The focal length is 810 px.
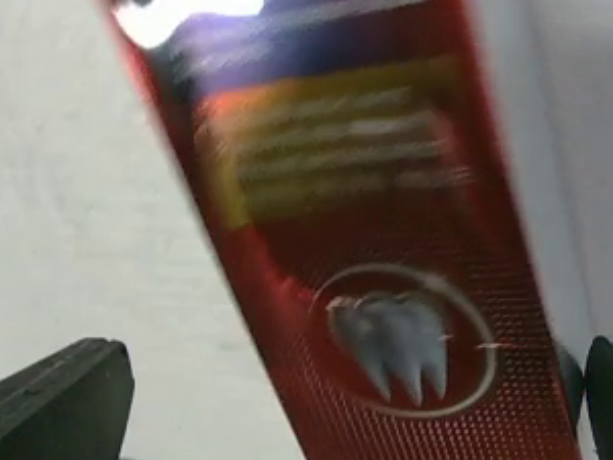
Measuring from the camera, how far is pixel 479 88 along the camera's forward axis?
0.11 metres

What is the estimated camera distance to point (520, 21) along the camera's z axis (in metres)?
0.14

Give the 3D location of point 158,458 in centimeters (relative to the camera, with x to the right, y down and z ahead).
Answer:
(-4.6, 7.2, 25.4)

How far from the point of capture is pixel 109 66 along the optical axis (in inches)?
7.04

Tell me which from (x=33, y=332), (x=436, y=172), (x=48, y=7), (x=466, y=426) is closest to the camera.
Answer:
(x=436, y=172)

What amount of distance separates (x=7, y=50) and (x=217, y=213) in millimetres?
87

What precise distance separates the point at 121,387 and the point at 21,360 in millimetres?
119

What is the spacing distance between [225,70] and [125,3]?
0.02 metres

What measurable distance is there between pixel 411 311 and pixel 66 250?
0.12 meters

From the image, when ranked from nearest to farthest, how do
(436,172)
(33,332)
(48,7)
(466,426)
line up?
(436,172), (466,426), (48,7), (33,332)

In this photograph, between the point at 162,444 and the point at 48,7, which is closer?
the point at 48,7

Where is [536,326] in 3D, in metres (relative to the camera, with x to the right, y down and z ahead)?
(0.035, 0.015, 0.121)

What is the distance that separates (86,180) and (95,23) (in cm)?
4.2

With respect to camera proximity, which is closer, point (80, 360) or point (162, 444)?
point (80, 360)

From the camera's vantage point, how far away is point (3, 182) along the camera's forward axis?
0.21 meters

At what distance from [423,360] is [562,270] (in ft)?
0.15

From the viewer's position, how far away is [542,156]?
0.15m

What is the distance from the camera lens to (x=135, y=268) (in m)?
0.21

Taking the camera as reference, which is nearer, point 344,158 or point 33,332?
point 344,158

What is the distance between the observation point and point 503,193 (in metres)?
0.11

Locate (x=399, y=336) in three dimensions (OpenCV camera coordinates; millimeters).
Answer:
(15, 17, 129)

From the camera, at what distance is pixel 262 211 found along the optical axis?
126mm

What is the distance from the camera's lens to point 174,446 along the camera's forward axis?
248 mm
